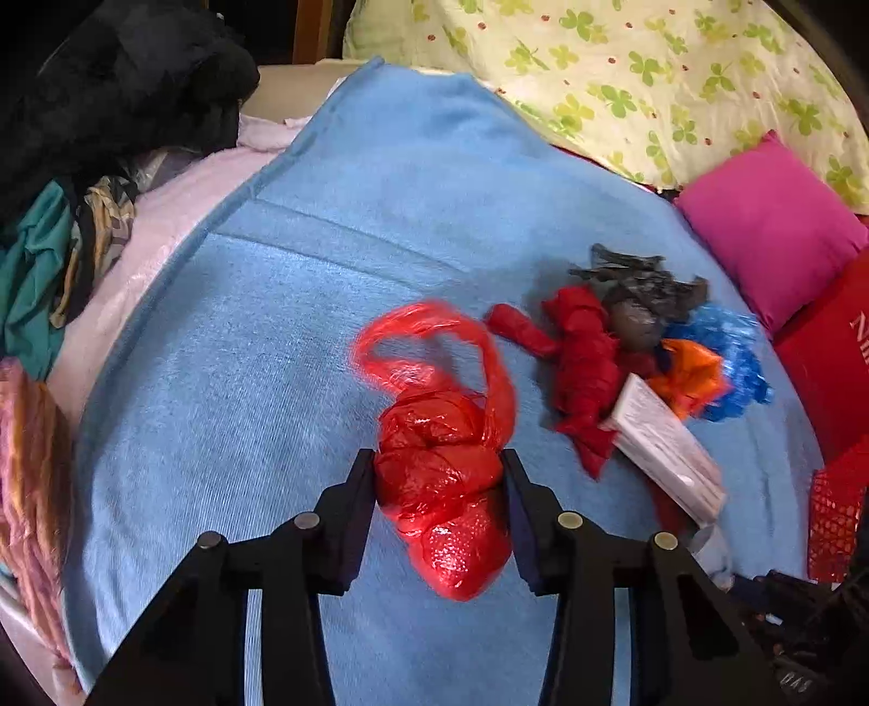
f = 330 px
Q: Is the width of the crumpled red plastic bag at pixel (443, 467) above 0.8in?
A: yep
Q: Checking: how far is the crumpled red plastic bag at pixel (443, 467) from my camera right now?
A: 4.0in
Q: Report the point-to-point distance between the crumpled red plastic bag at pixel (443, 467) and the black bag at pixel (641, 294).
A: 6.5in
